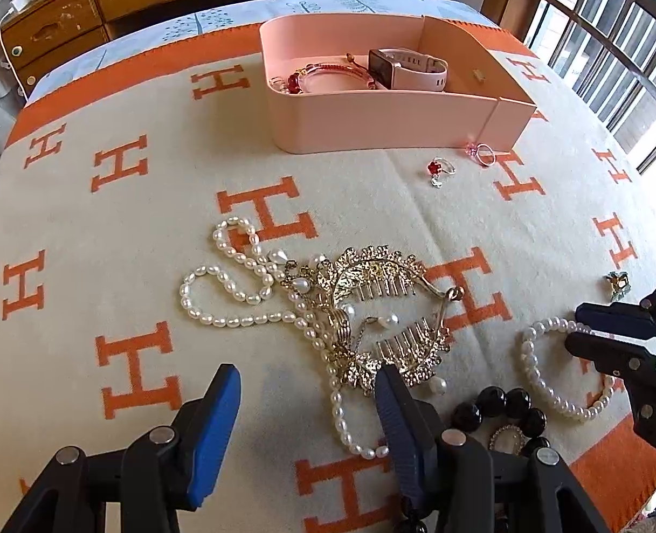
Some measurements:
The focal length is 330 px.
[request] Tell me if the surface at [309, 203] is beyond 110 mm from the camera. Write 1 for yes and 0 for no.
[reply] 1
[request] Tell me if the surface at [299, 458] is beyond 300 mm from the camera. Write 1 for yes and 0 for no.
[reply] 0
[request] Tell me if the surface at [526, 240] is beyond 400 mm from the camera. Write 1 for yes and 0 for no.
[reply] 0
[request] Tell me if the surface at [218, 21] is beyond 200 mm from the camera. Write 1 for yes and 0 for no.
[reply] 1
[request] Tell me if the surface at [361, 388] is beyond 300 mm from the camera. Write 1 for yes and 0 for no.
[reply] 0
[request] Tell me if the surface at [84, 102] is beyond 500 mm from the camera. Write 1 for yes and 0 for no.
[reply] 0
